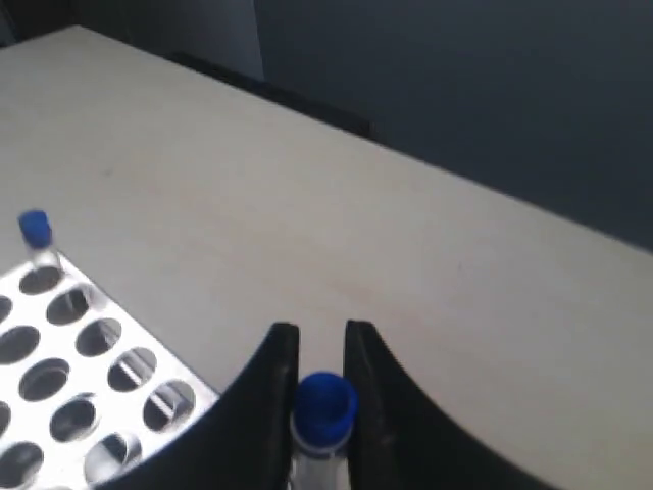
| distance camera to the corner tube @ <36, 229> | 9.1 inches |
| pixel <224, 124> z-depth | 21.4 inches |
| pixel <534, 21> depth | 24.7 inches |
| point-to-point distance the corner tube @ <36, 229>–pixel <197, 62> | 40.0 inches |
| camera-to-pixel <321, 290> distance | 14.2 inches |
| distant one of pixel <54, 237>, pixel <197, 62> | Pixel <197, 62> |
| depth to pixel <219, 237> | 16.0 inches |
